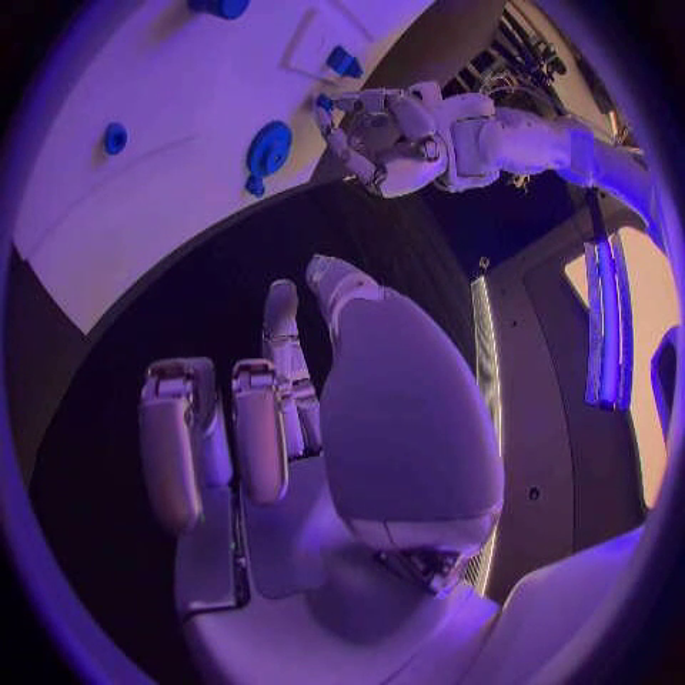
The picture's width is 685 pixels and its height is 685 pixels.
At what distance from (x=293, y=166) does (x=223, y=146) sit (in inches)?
6.08

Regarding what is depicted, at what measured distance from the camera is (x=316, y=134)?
227 millimetres

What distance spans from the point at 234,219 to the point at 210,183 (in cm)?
9.1

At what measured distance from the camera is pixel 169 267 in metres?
0.171

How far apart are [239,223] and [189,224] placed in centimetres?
10.3

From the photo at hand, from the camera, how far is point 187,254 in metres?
0.190

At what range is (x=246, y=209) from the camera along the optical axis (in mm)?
240

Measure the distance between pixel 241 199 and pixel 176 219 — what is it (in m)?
0.100

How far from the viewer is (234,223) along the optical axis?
242 millimetres

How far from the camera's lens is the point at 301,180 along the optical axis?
1.048 ft

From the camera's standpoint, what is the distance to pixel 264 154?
0.167 metres

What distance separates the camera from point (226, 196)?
0.592ft

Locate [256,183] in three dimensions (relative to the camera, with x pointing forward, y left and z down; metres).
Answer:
(0.194, 0.100, -0.155)

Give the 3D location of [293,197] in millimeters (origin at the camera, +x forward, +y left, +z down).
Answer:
(344, 90, -232)

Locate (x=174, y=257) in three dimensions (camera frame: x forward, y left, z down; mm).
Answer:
(169, 190, -78)

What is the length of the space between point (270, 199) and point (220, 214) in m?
0.113

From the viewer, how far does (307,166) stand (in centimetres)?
29.0
